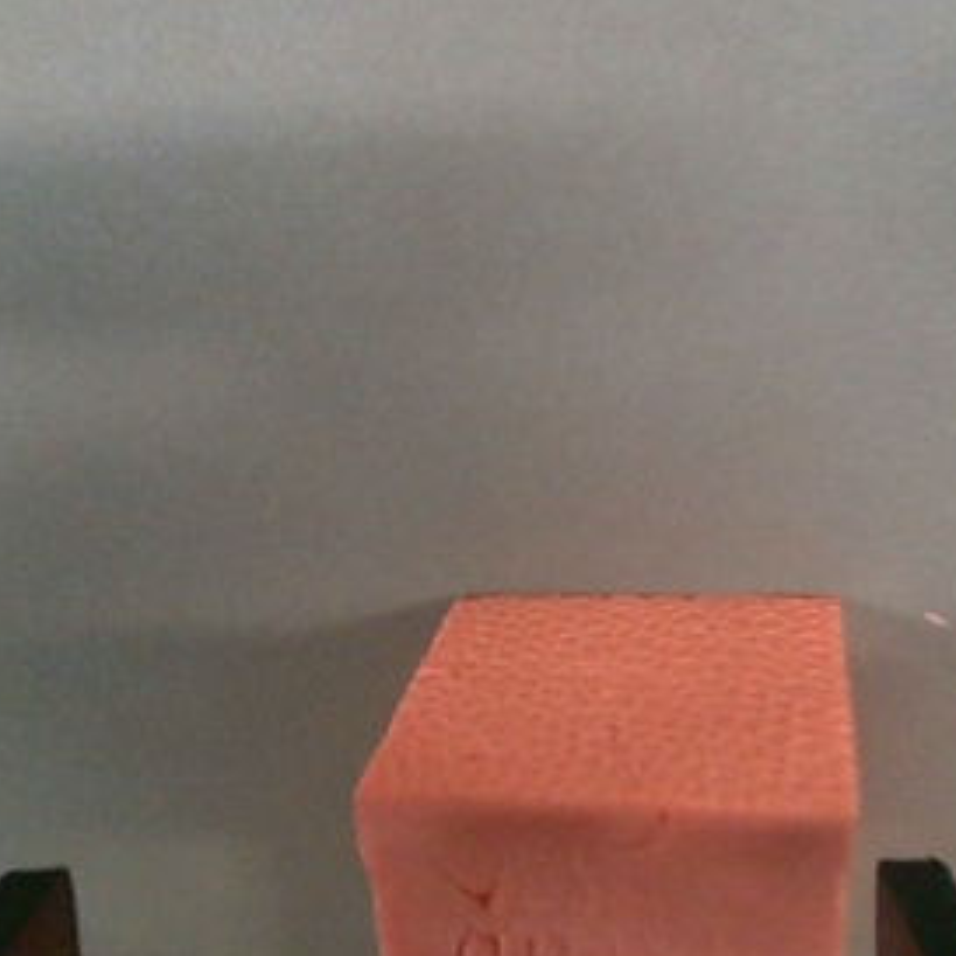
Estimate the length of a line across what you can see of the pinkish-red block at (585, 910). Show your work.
True span: about 5.4 cm
Edges: (376, 910), (845, 910)
Apparent span = 845 - 376 = 469 px
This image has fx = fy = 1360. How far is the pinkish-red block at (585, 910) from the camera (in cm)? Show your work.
Depth = focal length * true span / apparent span = 1360 * 5.4 / 469 = 15.7 cm
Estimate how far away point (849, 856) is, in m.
0.15
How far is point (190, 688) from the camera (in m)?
0.23
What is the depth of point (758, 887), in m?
0.15
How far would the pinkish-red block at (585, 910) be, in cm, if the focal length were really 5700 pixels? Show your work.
Depth = focal length * true span / apparent span = 5700 * 5.4 / 469 = 65.6 cm
